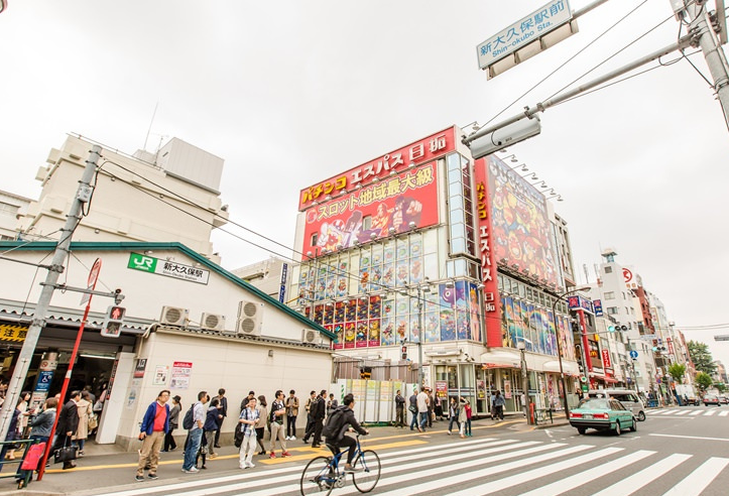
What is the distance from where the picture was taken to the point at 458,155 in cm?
3235

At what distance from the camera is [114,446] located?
1249 cm

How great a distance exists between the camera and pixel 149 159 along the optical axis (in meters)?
35.6

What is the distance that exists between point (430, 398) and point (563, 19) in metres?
18.9

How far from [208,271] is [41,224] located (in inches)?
720

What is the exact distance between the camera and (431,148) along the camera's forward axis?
3440 cm

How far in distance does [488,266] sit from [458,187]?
7.34 m

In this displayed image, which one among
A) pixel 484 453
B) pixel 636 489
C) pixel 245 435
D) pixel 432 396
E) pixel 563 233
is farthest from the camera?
pixel 563 233

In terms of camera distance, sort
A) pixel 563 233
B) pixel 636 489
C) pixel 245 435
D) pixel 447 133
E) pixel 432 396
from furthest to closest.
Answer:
pixel 563 233 > pixel 447 133 > pixel 432 396 > pixel 245 435 > pixel 636 489

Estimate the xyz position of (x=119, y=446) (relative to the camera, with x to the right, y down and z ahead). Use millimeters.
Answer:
(-8348, 6750, 12413)

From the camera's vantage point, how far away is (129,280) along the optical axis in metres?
13.9

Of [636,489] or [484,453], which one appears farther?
[484,453]

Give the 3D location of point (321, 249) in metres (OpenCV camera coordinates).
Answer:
(-4.73, 0.14, 39.47)

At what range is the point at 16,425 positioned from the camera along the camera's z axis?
9.54m

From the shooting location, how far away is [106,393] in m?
13.3

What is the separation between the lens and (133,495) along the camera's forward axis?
718 centimetres

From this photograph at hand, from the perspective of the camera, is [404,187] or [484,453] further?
[404,187]

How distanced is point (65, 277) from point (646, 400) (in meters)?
65.4

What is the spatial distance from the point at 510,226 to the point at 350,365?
20.0 m

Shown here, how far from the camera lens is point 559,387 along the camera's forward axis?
36058 mm

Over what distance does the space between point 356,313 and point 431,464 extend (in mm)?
24043

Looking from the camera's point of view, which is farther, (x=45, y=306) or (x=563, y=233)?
(x=563, y=233)

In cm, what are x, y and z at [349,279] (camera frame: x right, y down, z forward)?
(-148, 315, 3591)
